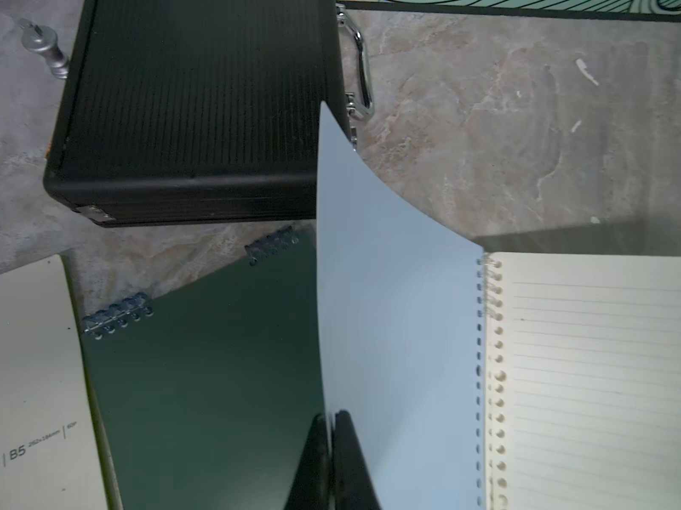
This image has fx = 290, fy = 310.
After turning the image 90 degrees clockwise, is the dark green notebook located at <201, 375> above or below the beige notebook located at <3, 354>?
Below
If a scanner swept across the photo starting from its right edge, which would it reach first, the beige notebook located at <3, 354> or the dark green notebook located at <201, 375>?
The dark green notebook
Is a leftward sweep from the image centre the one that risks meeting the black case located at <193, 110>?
Yes
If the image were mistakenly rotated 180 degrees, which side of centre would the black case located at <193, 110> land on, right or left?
Right
